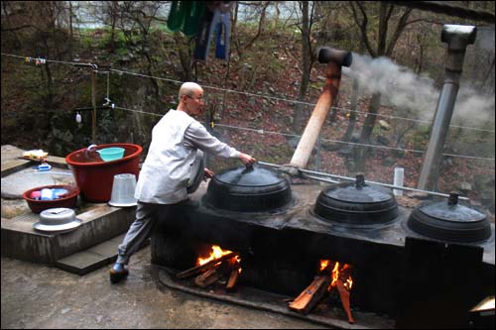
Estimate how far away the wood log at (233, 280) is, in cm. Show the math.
Opposite edges: (236, 267), (228, 290)
True size ≈ 29.2 cm
Size in the image = √((236 - 228)² + (290 - 267)²) = 24 px
Focal length ≈ 420 px
Distance from the camera = focal length · true size / size in the image = 420 · 29.2 / 24 = 511.0 cm
